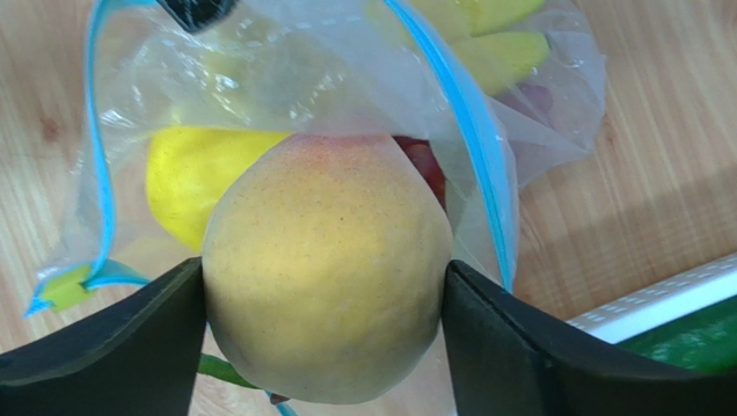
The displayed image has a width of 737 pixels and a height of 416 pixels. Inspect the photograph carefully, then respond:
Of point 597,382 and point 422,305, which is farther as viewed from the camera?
point 422,305

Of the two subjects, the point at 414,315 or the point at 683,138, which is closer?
the point at 414,315

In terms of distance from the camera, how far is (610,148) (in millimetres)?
308

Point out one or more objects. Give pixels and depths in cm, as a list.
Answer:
- yellow round fruit [188,169]: 18.2 cm

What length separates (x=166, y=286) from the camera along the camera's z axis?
115 mm

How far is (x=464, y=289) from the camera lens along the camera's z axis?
0.405 feet

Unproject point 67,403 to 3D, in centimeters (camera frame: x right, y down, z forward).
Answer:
(-4.2, 2.8, 6.6)

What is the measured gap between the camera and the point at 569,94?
0.957ft

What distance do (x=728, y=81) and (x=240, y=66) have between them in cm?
30.6

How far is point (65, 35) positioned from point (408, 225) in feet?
0.973

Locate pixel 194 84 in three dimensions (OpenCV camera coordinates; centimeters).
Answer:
(-4.4, -3.1, 12.2)

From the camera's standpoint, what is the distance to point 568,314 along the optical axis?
1.022ft

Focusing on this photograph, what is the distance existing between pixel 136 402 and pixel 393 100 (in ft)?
0.283

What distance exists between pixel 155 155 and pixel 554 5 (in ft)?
0.726

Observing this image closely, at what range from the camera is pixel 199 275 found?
135mm

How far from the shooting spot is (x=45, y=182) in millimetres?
309

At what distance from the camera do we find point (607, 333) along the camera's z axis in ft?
0.735

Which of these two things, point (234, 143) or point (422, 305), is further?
point (234, 143)
